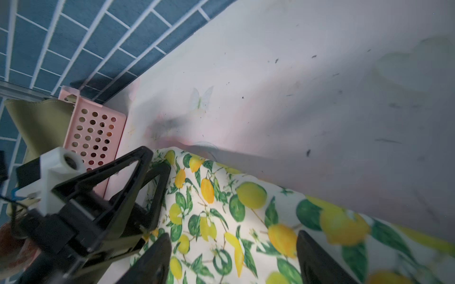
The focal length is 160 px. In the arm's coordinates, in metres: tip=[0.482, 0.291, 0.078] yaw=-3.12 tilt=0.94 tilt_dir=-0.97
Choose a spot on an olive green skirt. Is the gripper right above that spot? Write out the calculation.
Olive green skirt: at (42, 122)
Where the gripper would land: (257, 229)
Offset right in the image ≈ -0.379 m
Offset up in the image ≈ 0.148 m
Image right, in the arm's axes = (cos(yaw), sin(yaw)) = (cos(-3.12), sin(-3.12)) = (-1.000, -0.022)
Image up, in the arm's axes = (-sin(yaw), cos(yaw)) = (0.022, -1.000)
Move = offset right · image right + offset up · image up = -0.379 · (-1.000, -0.022) + 0.148 · (0.022, -1.000) = (0.382, -0.140) m
Goal = tip + move = (0.482, 0.291) + (0.382, -0.140) = (0.864, 0.151) m
Distance to move = √(0.382² + (-0.140)²) = 0.407 m
Lined up (within 0.02 m)? 0.407 ≥ 0.02, so no
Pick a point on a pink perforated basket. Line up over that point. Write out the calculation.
Pink perforated basket: at (96, 133)
Where the gripper would land: (257, 229)
Offset right in the image ≈ -0.316 m
Offset up in the image ≈ 0.135 m
Image right, in the arm's axes = (cos(yaw), sin(yaw)) = (cos(-3.12), sin(-3.12)) = (-1.000, -0.022)
Image up, in the arm's axes = (-sin(yaw), cos(yaw)) = (0.022, -1.000)
Move = offset right · image right + offset up · image up = -0.316 · (-1.000, -0.022) + 0.135 · (0.022, -1.000) = (0.319, -0.128) m
Goal = tip + move = (0.482, 0.291) + (0.319, -0.128) = (0.801, 0.163) m
Distance to move = √(0.319² + (-0.128)²) = 0.344 m
Lined up already (within 0.02 m)? 0.344 ≥ 0.02, so no
